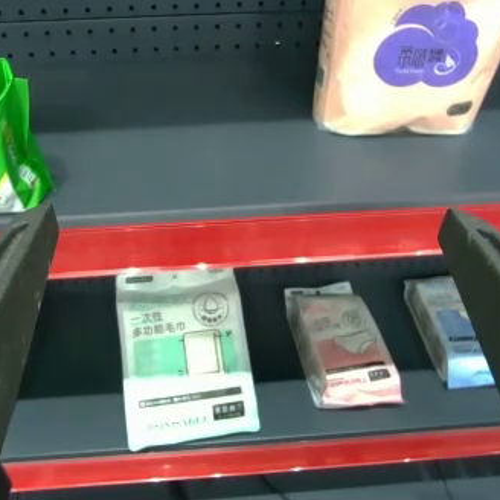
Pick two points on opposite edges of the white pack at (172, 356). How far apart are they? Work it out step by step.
Real span ≈ 16.8 cm
Endpoints: (124, 363), (245, 348)
Span in the image = √((245 − 124)² + (363 − 348)²) = 122 px
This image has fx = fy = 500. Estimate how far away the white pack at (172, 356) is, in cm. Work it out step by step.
Distance = focal length × real span / span in the image = 500 × 16.8 / 122 = 68.9 cm
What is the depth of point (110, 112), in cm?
52.8
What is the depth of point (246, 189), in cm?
41.1
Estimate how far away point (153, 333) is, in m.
0.71
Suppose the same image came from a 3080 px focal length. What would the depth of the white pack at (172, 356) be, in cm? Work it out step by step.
Distance = focal length × real span / span in the image = 3080 × 16.8 / 122 = 424.1 cm
